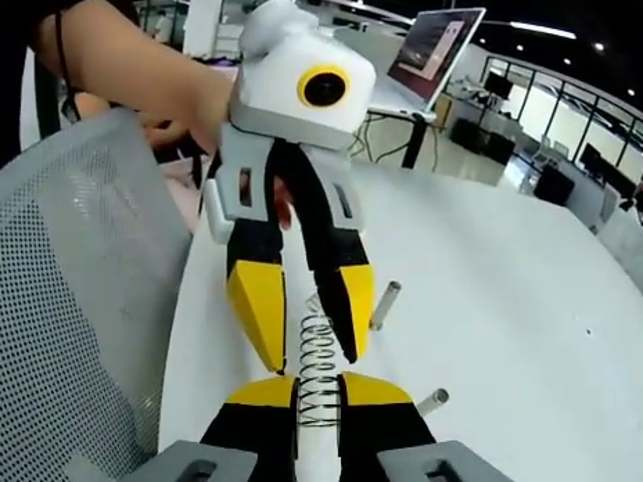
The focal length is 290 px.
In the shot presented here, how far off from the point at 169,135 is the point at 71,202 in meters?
0.670

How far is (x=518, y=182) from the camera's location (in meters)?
3.848

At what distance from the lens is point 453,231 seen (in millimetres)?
470

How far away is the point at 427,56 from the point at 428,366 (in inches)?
23.26

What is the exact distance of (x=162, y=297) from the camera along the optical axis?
0.829 ft

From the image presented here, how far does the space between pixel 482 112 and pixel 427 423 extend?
518.4 centimetres

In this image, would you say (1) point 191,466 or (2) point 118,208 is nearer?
(1) point 191,466

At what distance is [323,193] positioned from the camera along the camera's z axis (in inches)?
6.34

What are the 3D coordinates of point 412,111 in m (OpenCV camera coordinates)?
(0.164, -0.233, 0.474)

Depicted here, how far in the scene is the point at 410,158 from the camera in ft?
2.457

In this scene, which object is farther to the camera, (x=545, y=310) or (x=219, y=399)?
(x=545, y=310)

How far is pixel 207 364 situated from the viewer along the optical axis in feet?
0.686

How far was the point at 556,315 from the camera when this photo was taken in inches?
13.71

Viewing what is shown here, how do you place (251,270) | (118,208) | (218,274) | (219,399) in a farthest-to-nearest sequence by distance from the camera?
(218,274)
(118,208)
(219,399)
(251,270)

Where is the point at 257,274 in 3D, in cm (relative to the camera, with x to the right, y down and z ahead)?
(-2.8, 1.5, 12.4)

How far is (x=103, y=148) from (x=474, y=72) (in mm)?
6413

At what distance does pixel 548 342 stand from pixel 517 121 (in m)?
5.716

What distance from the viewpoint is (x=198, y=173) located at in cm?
82.5

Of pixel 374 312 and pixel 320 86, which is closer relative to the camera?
pixel 320 86

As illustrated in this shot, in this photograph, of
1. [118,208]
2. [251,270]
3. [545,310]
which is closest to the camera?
[251,270]

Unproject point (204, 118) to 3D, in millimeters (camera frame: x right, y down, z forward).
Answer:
(-86, -92, 192)

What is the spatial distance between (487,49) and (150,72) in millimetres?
6637

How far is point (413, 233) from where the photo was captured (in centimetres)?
43.5
